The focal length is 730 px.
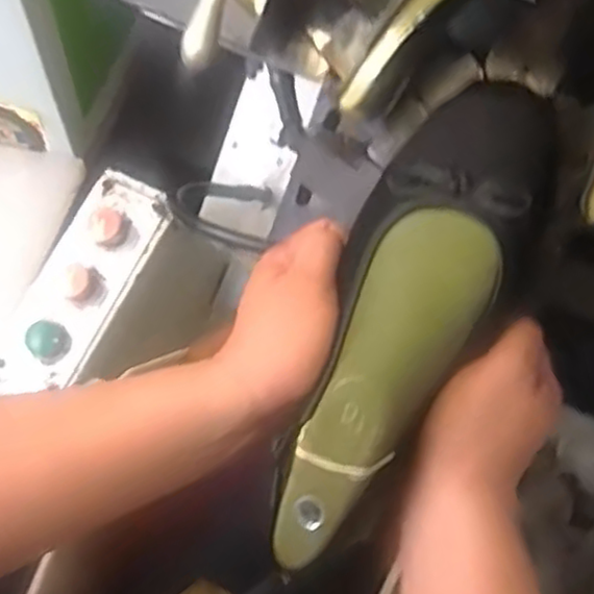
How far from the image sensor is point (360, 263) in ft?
1.241

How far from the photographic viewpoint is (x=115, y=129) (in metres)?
0.888

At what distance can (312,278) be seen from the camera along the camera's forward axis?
383mm

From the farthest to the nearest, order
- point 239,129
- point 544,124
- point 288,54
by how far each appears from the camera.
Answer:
point 239,129, point 288,54, point 544,124

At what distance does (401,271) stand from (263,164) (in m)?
0.533

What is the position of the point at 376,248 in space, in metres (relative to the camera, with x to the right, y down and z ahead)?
(0.041, -0.025, 0.374)

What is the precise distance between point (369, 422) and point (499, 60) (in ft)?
0.655

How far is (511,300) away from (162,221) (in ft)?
1.321

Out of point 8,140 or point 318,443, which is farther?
point 8,140

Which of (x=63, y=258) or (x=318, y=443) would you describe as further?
(x=63, y=258)

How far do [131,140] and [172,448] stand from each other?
590 millimetres

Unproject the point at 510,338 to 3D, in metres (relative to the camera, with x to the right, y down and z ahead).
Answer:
(0.107, 0.021, 0.360)

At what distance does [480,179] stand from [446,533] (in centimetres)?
16.6

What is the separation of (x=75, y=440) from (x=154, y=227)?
38.1 cm

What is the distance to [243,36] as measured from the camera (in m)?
0.369

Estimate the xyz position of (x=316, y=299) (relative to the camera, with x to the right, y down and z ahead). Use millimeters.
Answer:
(10, 2, 381)

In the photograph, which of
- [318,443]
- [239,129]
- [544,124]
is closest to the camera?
[318,443]

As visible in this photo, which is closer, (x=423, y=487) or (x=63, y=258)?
(x=423, y=487)

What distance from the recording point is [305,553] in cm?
33.8

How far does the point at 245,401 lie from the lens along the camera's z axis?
14.81 inches

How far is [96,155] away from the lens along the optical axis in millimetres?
899

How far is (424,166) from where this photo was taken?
14.44 inches

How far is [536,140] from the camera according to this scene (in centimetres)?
36.4
